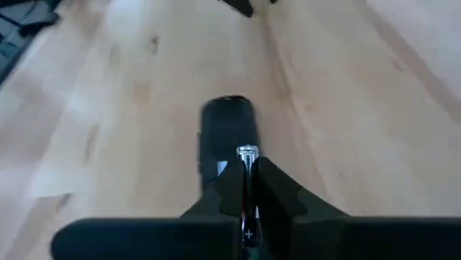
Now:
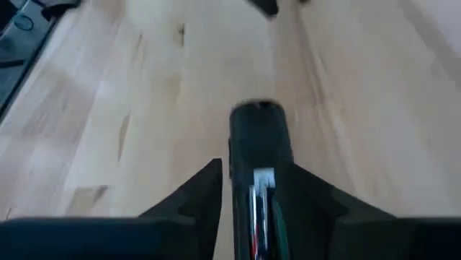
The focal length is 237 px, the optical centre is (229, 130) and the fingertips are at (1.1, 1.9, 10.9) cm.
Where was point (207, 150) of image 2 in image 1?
[175, 150]
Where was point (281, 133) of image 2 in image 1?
[250, 125]
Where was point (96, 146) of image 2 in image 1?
[64, 156]
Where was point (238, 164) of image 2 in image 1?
[207, 158]
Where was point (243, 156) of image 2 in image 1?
[212, 149]
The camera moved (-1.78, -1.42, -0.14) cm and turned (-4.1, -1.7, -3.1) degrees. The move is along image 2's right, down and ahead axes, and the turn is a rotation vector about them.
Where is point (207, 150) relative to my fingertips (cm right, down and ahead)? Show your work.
In image 1: (175, 150)
Lens distortion: small
Without the rotation = (175, 150) rotated by (4.1, 1.7, 3.1) degrees = (182, 130)
Disparity in x = 182 - 207 = -25 px
Pixels from centre = 182 - 229 = -47 px
Depth = (focal length * move right - pixels from centre * move ahead) / disparity = (237 * (-1.78) - (-47) * (-0.14)) / (-25) = (-421.86 - 6.58) / (-25) = -428.44 / (-25) = 17.1 cm
Right of the camera = (x - centre x) * depth / focal length = (207 - 229) * 17.1 / 237 = -1.6 cm
Down from the camera = (y - centre y) * depth / focal length = (150 - 130) * 17.1 / 237 = 1.4 cm
From the fingertips = (right, down, depth) - fingertips = (-1.6, 1.4, 17.1) - (1.1, 1.9, 10.9) = (-2.7, -0.5, 6.2) cm
Between the fingers? no
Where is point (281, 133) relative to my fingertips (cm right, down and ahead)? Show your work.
In image 1: (250, 125)
Lens distortion: small
Without the rotation = (250, 125) rotated by (4.1, 1.7, 3.1) degrees = (258, 109)
Disparity in y = 109 - 133 = -24 px
Pixels from centre = 109 - 130 = -21 px
Depth = (focal length * move down - pixels from centre * move ahead) / disparity = (237 * (-1.42) - (-21) * (-0.14)) / (-24) = (-336.54 - 2.94) / (-24) = -339.48 / (-24) = 14.1 cm
Right of the camera = (x - centre x) * depth / focal length = (281 - 229) * 14.1 / 237 = 3.1 cm
Down from the camera = (y - centre y) * depth / focal length = (133 - 130) * 14.1 / 237 = 0.2 cm
From the fingertips = (right, down, depth) - fingertips = (3.1, 0.2, 14.1) - (1.1, 1.9, 10.9) = (2.0, -1.7, 3.2) cm
Between the fingers? no
